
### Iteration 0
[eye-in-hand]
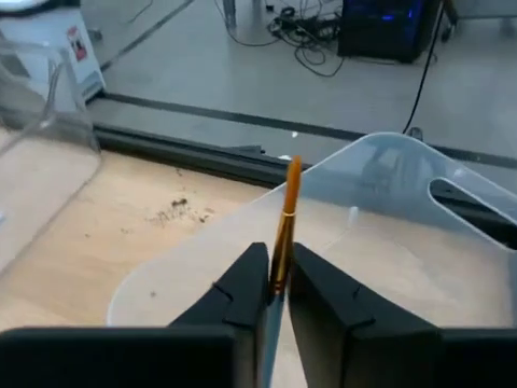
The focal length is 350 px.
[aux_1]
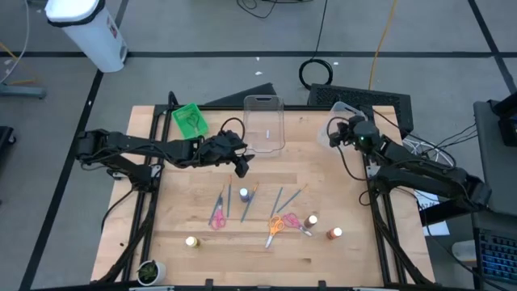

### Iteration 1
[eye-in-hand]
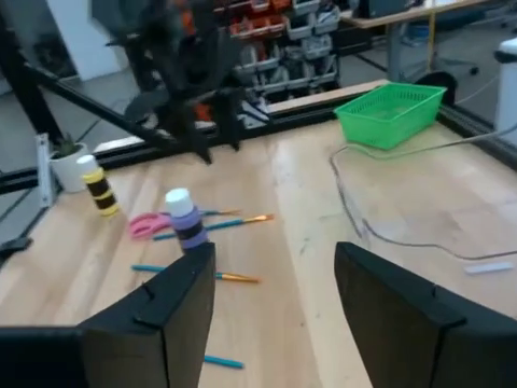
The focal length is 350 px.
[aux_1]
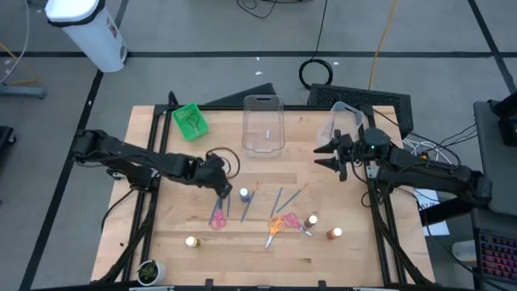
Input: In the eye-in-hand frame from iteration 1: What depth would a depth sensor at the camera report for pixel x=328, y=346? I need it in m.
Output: 0.30
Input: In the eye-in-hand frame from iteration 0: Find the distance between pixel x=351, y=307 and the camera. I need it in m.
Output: 0.07
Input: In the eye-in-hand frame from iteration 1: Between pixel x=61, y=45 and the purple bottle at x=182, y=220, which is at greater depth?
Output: pixel x=61, y=45
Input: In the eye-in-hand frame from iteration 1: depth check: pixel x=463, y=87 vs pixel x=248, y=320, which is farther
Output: pixel x=463, y=87
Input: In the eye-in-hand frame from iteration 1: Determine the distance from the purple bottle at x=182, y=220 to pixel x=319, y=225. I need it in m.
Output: 0.17
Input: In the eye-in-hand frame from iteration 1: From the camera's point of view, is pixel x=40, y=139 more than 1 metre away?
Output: no
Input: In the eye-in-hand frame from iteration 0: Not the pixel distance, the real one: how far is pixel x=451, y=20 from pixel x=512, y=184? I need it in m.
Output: 1.26
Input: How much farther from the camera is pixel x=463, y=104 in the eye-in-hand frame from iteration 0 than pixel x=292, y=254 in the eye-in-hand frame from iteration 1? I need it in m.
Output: 1.32
